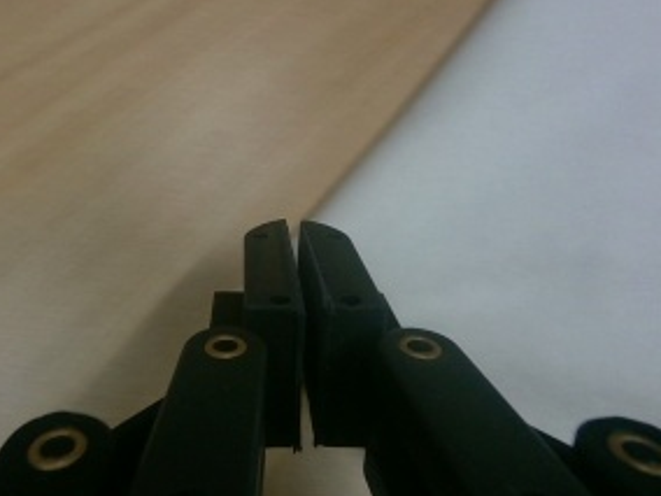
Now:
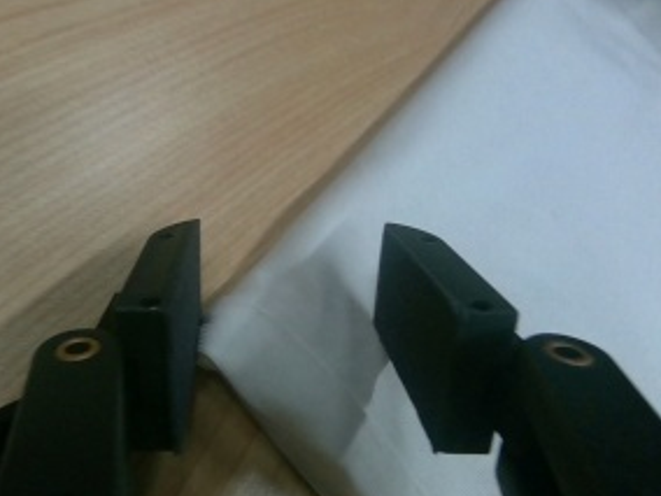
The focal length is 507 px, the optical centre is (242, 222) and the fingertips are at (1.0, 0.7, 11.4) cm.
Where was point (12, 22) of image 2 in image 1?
[55, 53]
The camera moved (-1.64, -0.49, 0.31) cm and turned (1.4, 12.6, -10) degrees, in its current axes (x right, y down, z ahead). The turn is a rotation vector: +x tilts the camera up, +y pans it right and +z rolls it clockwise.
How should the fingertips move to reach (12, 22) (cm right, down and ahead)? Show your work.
Same point in image 1: (55, 53)
Lens distortion: small
Without the rotation = (55, 53) rotated by (-1.4, -12.6, 10) degrees = (-46, 6)
Parallax in x = -46 − 12 = -58 px
Pixels from centre = -46 − 242 = -288 px
Depth = (focal length × move right − pixels from centre × move ahead) / parallax = (507 × (-1.64) − (-288) × 0.31) / (-58) = (-831.48 − (-89.28)) / (-58) = -742.2 / (-58) = 12.8 cm
Right of the camera = (x − centre x) × depth / focal length = (12 − 242) × 12.8 / 507 = -5.8 cm
Down from the camera = (y − centre y) × depth / focal length = (22 − 222) × 12.8 / 507 = -5.0 cm
From the fingertips = (right, down, depth) − fingertips = (-5.8, -5.0, 12.8) − (1.0, 0.7, 11.4) = (-6.8, -5.7, 1.4) cm
Between the fingers? no
